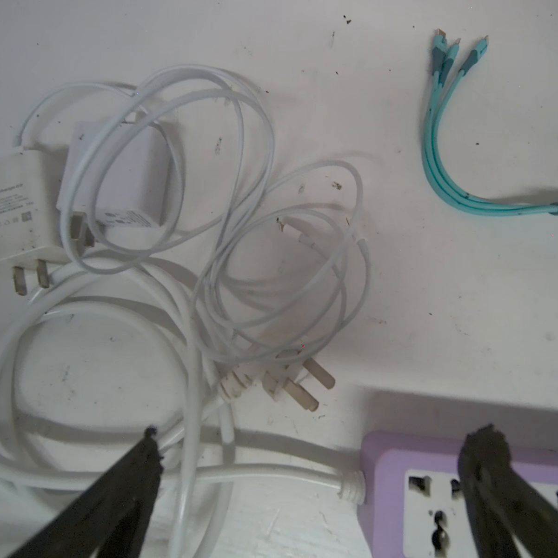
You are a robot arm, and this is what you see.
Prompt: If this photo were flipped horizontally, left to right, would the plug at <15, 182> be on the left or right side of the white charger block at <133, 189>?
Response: Right.

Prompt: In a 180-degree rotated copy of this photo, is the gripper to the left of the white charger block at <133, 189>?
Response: Yes.

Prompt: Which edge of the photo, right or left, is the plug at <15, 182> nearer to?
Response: Left.

